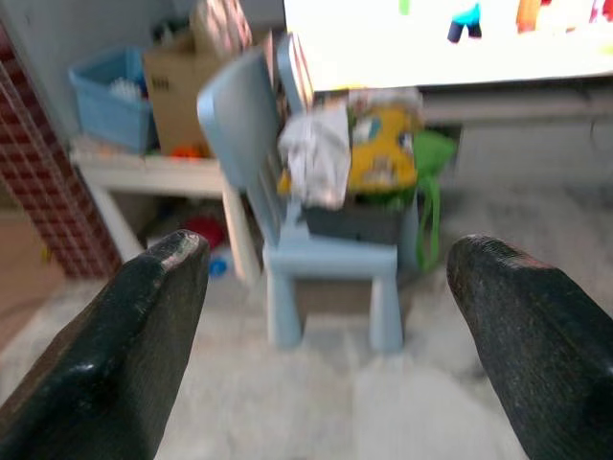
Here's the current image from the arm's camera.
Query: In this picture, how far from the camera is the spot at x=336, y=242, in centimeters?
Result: 87.0 cm
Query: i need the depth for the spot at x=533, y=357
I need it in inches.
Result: 2.7 in
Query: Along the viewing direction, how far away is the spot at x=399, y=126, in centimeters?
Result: 79.9 cm
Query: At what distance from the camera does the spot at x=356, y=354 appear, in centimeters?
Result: 95.6 cm
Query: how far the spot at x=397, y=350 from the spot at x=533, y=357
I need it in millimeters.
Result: 935 mm
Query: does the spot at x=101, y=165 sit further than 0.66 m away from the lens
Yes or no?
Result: Yes
